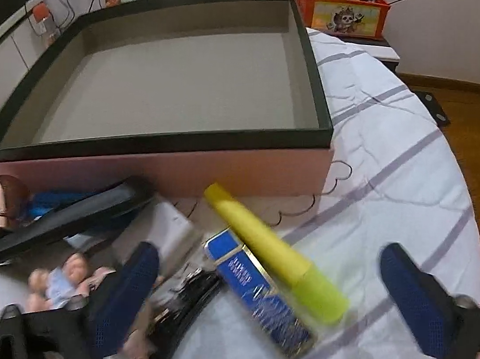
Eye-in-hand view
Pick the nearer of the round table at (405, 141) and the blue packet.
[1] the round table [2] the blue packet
[2] the blue packet
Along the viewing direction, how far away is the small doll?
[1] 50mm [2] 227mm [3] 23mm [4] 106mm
[4] 106mm
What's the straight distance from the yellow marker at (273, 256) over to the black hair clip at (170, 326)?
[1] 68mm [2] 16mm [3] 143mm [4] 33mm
[1] 68mm
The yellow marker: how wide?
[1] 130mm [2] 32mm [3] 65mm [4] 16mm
[4] 16mm
